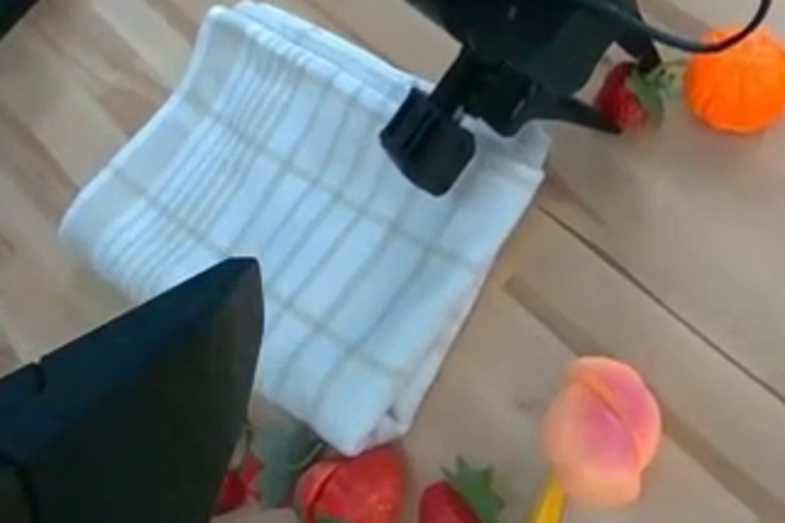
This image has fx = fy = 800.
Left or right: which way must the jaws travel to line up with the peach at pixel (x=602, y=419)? Right.
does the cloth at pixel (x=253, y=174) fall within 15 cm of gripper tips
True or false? False.
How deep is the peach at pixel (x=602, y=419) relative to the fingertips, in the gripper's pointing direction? Approx. 17.6 cm.
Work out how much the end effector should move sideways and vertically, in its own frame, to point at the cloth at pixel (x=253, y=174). 13.6 cm left and 11.2 cm down.
